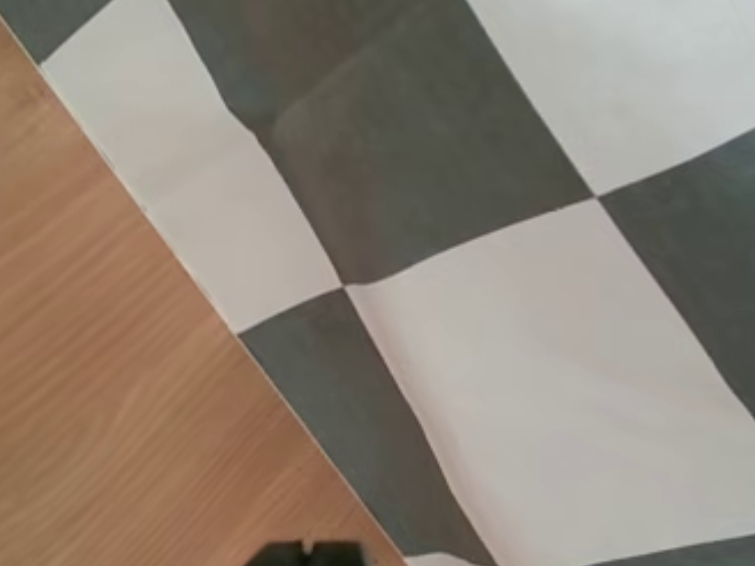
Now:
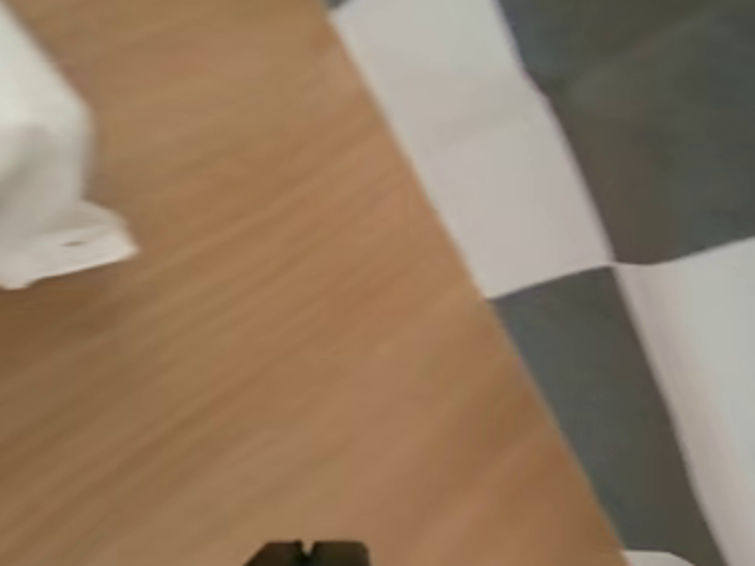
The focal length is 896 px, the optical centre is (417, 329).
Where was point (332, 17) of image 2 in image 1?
[38, 70]
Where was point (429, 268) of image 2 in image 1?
[170, 310]
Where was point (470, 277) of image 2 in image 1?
[216, 314]
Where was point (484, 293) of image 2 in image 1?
[232, 328]
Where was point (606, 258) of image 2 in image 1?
[337, 281]
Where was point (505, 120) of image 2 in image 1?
[221, 159]
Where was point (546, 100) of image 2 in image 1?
[255, 136]
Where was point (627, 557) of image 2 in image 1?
[408, 563]
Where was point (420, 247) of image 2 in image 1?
[158, 290]
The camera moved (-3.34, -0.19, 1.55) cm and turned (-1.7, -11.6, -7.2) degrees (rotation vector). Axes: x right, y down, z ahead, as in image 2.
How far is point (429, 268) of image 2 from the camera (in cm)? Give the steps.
In image 1: (170, 310)
Lens distortion: small
With the camera's turn undone = (170, 310) rotated by (1.7, 11.6, 7.2) degrees = (362, 266)
Parallax in x = 362 - 429 = -67 px
Pixels from centre = 362 - 417 = -55 px
Depth = (focal length * move right - pixels from centre * move ahead) / parallax = (896 * (-3.34) - (-55) * 1.55) / (-67) = (-2992.64 - (-85.25)) / (-67) = -2907.39 / (-67) = 43.4 cm
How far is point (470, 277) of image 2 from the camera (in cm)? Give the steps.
In image 1: (216, 314)
Lens distortion: small
With the camera's turn undone = (216, 314) rotated by (1.7, 11.6, 7.2) degrees = (405, 275)
Parallax in x = 405 - 470 = -65 px
Pixels from centre = 405 - 417 = -12 px
Depth = (focal length * move right - pixels from centre * move ahead) / parallax = (896 * (-3.34) - (-12) * 1.55) / (-65) = (-2992.64 - (-18.6)) / (-65) = -2974.04 / (-65) = 45.8 cm
